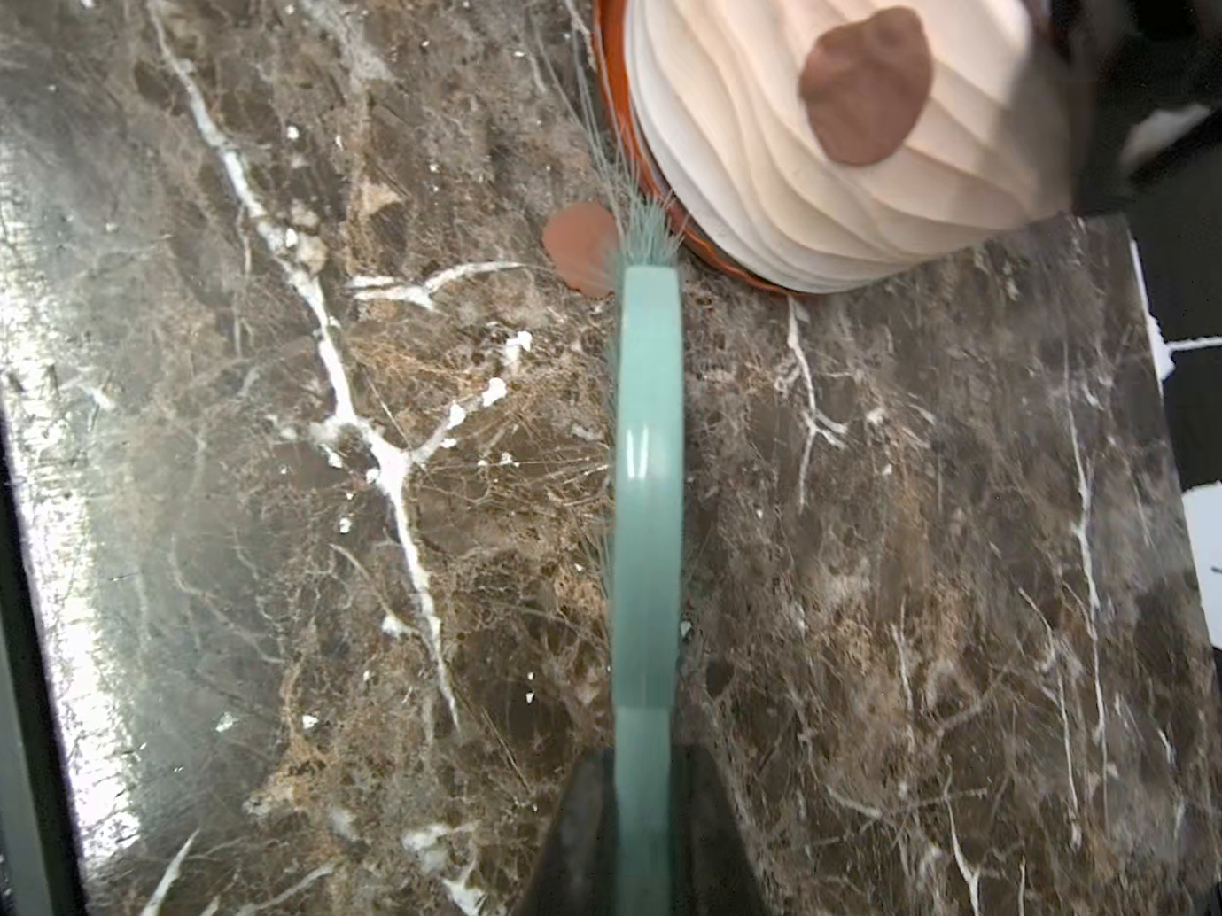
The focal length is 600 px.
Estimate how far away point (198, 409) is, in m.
0.213
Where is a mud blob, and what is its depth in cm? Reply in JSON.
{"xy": [865, 80], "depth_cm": 17.8}
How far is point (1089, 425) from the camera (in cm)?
44.7
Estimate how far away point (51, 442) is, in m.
0.196
